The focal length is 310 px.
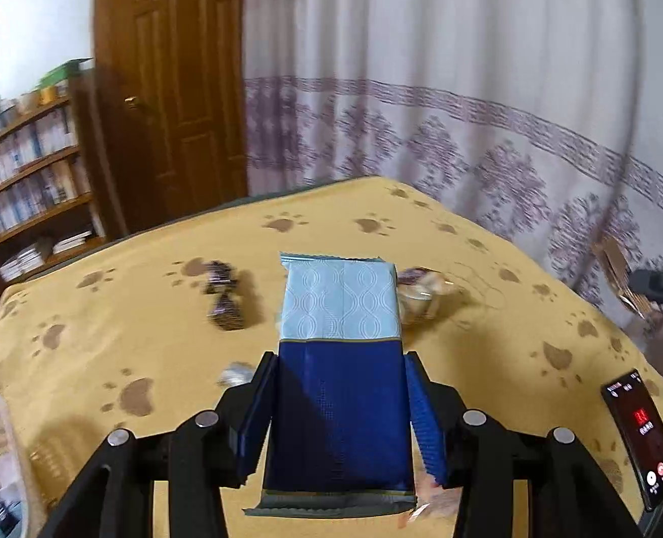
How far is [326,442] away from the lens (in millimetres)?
91

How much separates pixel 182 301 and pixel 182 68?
1.498 meters

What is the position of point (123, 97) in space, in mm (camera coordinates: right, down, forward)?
(-1051, -878, 1127)

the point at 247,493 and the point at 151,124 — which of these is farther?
the point at 151,124

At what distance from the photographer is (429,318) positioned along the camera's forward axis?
31.6 cm

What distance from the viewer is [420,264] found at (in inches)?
15.44

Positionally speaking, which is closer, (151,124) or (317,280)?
(317,280)

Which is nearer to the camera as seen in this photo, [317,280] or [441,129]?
[317,280]

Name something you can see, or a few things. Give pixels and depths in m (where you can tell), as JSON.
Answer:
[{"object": "phone", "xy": [645, 435]}, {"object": "blue wafer packet", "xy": [341, 349], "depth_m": 0.115}]

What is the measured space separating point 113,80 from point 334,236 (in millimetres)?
1544

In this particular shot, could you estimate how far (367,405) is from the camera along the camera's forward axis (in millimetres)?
100

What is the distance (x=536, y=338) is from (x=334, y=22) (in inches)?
40.67

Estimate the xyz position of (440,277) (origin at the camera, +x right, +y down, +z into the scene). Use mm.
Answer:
(108, 8, 295)

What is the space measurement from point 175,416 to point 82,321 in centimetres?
19.6

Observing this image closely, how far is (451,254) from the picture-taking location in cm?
41.1

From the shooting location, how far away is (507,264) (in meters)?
0.394

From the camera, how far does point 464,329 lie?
0.302 meters

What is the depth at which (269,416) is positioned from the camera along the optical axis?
0.298 feet
